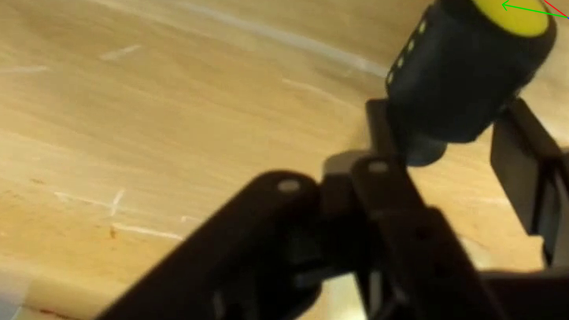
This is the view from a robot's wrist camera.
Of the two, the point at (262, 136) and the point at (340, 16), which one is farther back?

The point at (262, 136).

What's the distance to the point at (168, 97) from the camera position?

~21.5 cm.

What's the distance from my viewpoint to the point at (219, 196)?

~25.8 cm.

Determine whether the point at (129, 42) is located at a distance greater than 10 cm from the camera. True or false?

True.

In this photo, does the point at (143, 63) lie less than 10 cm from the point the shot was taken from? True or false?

False.

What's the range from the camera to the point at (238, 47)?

~18.8 cm.

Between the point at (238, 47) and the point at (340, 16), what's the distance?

~3.7 cm.

